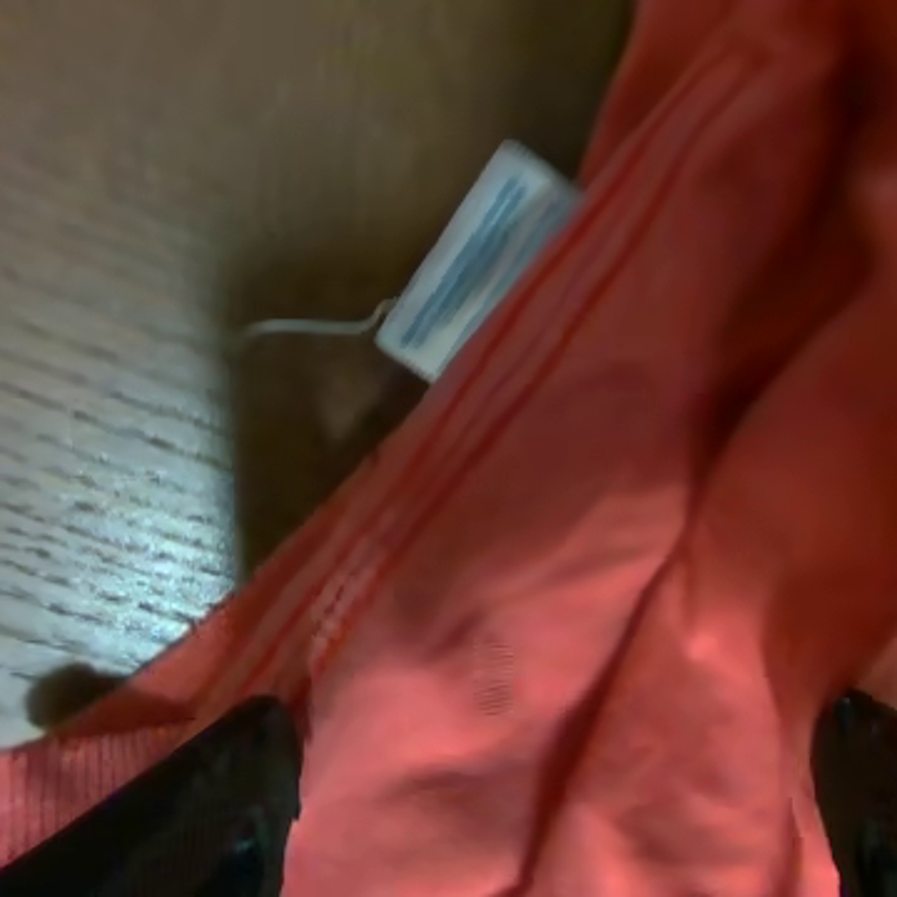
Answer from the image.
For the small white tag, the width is 0.5 in.
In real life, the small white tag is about 1.3 in long.
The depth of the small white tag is 4.4 in.
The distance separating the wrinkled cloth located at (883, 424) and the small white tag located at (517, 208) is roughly 2.3 in.
